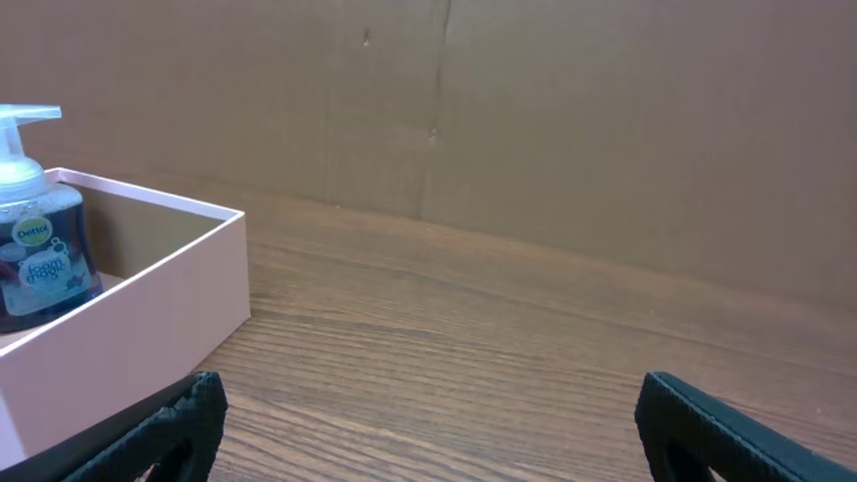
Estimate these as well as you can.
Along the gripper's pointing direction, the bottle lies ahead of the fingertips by 22 cm.
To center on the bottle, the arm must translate left.
